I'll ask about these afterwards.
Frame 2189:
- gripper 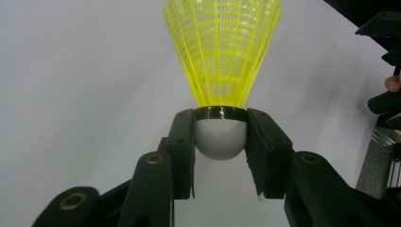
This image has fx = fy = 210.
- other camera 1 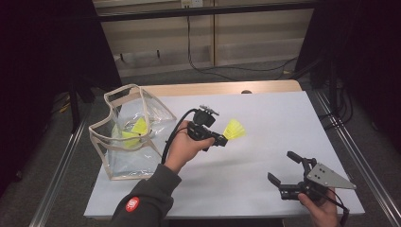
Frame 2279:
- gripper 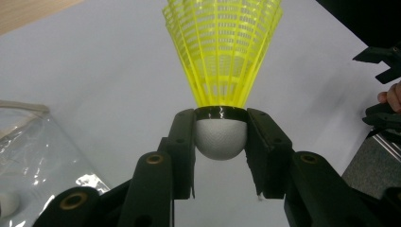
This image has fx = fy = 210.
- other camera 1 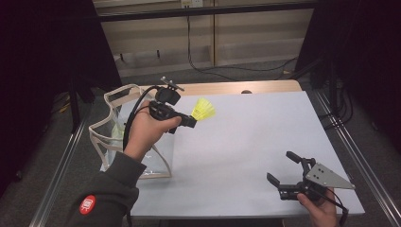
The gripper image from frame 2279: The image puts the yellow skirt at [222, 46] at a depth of 9.4 centimeters.
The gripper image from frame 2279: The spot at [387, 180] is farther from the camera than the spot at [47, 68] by 88.1 centimeters.
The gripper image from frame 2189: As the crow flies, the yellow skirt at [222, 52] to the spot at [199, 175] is 15.1 centimeters.
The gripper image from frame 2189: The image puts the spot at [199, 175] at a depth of 20.6 centimeters.
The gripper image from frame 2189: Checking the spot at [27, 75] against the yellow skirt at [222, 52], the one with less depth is the yellow skirt at [222, 52].
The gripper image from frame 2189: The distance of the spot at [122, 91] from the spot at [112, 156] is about 6.8 centimeters.
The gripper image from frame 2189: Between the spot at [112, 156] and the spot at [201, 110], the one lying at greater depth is the spot at [112, 156].
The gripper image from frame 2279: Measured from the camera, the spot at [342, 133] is 36.1 centimeters away.
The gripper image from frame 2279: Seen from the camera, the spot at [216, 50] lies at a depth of 9.5 centimeters.
